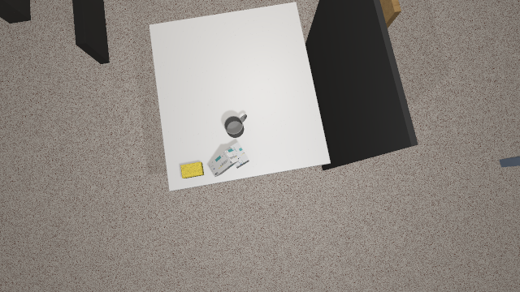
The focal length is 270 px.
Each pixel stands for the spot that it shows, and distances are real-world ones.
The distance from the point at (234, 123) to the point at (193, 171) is 28.2 cm.
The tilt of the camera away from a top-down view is 9°.
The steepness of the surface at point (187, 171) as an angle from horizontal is 0°.
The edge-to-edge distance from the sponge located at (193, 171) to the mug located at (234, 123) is 17.2 cm.
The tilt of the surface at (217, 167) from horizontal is 42°.
